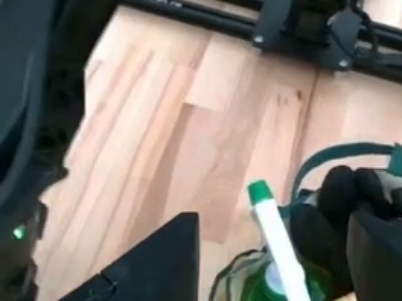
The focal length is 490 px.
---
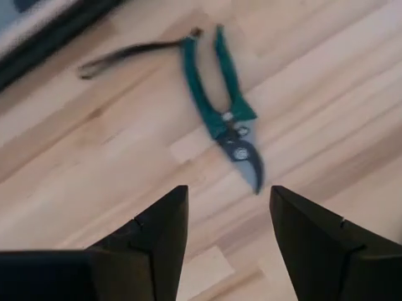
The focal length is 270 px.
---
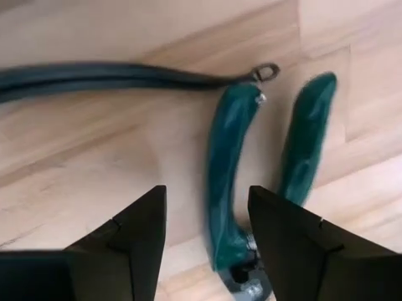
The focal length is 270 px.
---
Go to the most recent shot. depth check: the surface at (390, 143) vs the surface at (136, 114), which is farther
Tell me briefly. The surface at (390, 143) is the more distant one.
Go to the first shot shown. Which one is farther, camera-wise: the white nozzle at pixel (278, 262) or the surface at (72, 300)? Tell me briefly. I'd go with the white nozzle at pixel (278, 262).
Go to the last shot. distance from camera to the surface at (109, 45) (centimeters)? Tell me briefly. It's 8.1 cm away.
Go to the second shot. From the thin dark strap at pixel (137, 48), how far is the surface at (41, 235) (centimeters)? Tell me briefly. Looks like 22.2 cm.
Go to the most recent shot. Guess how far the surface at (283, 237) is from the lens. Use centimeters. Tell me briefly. Close to 7.7 cm.
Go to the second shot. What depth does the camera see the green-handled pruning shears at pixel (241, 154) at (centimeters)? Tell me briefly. I'd estimate 27.0 cm.
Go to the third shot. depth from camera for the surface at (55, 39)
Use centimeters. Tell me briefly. The camera is 7.6 cm from the surface at (55, 39).
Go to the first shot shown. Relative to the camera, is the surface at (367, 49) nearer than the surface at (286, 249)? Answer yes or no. No.
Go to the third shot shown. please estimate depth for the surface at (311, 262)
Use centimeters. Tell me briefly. Depth: 6.4 cm.
